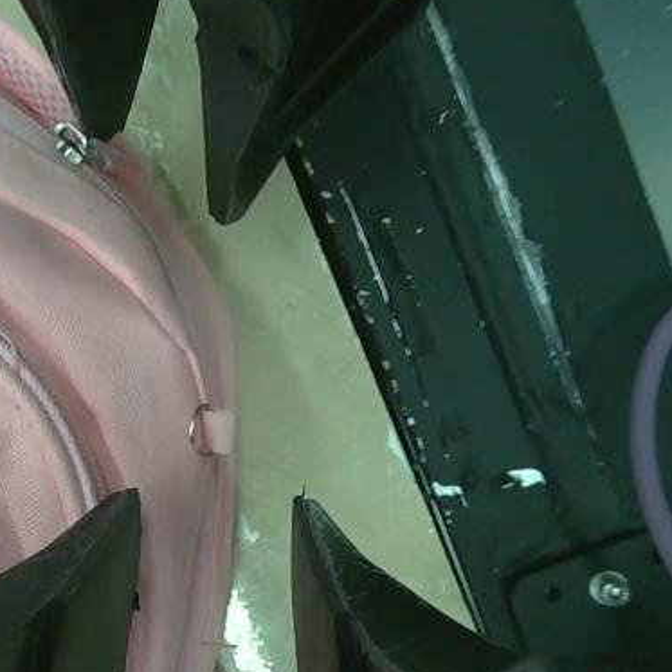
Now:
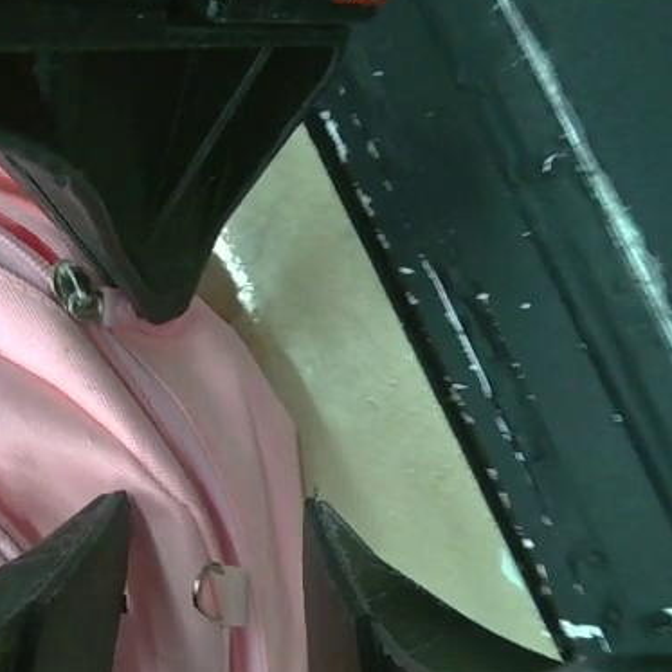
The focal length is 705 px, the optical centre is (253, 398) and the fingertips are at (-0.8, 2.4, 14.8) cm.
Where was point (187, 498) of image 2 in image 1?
[186, 345]
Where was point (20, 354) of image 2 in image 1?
[39, 210]
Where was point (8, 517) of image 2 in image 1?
[29, 347]
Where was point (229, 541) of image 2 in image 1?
[218, 386]
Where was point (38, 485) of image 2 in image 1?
[58, 322]
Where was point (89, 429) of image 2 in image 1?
[104, 278]
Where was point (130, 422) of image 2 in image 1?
[142, 277]
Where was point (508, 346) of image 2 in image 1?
[404, 262]
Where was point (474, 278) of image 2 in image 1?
[380, 205]
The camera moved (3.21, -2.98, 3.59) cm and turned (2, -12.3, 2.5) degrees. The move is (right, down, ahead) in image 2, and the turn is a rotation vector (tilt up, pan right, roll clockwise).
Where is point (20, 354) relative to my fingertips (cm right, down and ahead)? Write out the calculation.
Same point in image 1: (39, 210)
Lens distortion: small
Without the rotation = (39, 210) rotated by (-2, 12.3, -2.5) degrees = (191, 249)
Shift in x = 191 − 20 = 171 px
Pixels from centre = 191 − 253 = -62 px
Depth = (focal length × move right − pixels from centre × move ahead) ÷ shift = (705 × 3.21 − (-62) × 3.59) ÷ 171 = (2263.05 − (-222.58)) ÷ 171 = 2485.63 ÷ 171 = 14.5 cm
Right of the camera = (x − centre x) × depth ÷ focal length = (20 − 253) × 14.5 ÷ 705 = -4.8 cm
Down from the camera = (y − centre y) × depth ÷ focal length = (354 − 398) × 14.5 ÷ 705 = -0.9 cm
From the fingertips = (right, down, depth) − fingertips = (-4.8, -0.9, 14.5) − (-0.8, 2.4, 14.8) = (-4.0, -3.3, -0.3) cm
If I closed now, would that point be between the fingertips? no
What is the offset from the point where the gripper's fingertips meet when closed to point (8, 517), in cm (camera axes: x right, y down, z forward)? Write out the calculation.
Same point in image 1: (29, 347)
Lens distortion: small
Without the rotation = (29, 347) rotated by (-2, 12.3, -2.5) degrees = (186, 380)
Shift in x = 186 − 8 = 178 px
Pixels from centre = 186 − 253 = -67 px
Depth = (focal length × move right − pixels from centre × move ahead) ÷ shift = (705 × 3.21 − (-67) × 3.59) ÷ 178 = (2263.05 − (-240.53)) ÷ 178 = 2503.58 ÷ 178 = 14.1 cm
Right of the camera = (x − centre x) × depth ÷ focal length = (8 − 253) × 14.1 ÷ 705 = -4.9 cm
Down from the camera = (y − centre y) × depth ÷ focal length = (517 − 398) × 14.1 ÷ 705 = 2.4 cm
From the fingertips = (right, down, depth) − fingertips = (-4.9, 2.4, 14.1) − (-0.8, 2.4, 14.8) = (-4.1, 0.0, -0.7) cm
If I closed now, would that point be between the fingertips? maybe
